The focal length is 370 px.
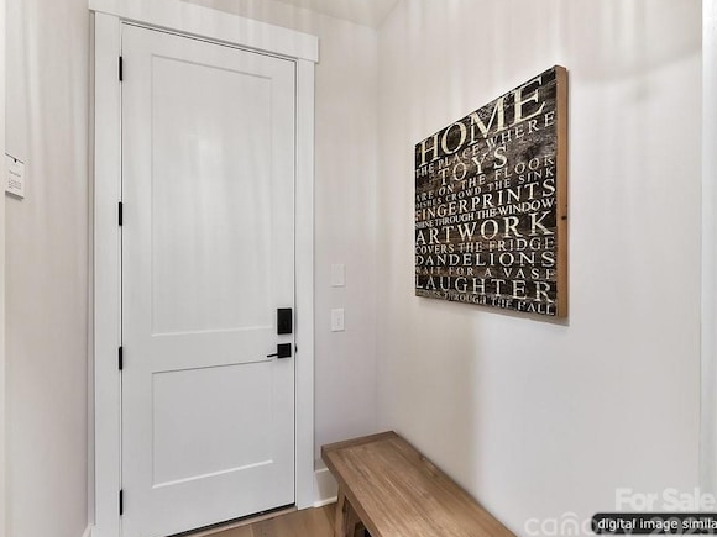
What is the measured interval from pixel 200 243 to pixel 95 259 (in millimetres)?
441

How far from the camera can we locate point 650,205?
88cm

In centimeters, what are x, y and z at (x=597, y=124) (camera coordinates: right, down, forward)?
(62, -38, 98)

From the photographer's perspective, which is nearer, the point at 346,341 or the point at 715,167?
the point at 715,167

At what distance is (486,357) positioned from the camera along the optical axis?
1373 mm

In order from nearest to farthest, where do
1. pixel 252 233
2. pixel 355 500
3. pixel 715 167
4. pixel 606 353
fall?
1. pixel 715 167
2. pixel 606 353
3. pixel 355 500
4. pixel 252 233

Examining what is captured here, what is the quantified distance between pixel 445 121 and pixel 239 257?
1171 millimetres

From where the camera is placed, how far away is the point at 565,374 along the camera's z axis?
1.07 meters

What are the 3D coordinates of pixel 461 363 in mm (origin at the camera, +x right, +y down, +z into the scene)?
(415, 384, 1507)

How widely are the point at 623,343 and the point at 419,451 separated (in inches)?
45.1

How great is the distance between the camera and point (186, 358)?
1772mm

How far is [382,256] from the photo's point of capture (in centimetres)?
213

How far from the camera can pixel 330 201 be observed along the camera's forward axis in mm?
2060

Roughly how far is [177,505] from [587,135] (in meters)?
2.25

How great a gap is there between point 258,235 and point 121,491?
4.41ft

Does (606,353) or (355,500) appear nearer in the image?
(606,353)

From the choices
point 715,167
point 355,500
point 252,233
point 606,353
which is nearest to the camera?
point 715,167

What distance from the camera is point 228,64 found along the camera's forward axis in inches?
71.6

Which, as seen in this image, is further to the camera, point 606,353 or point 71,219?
point 71,219

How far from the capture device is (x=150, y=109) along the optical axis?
5.53 feet

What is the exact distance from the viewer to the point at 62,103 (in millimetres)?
1336

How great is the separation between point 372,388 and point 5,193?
1.87 metres

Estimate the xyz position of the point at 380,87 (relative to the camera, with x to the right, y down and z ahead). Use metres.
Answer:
(0.12, -1.06, 2.15)
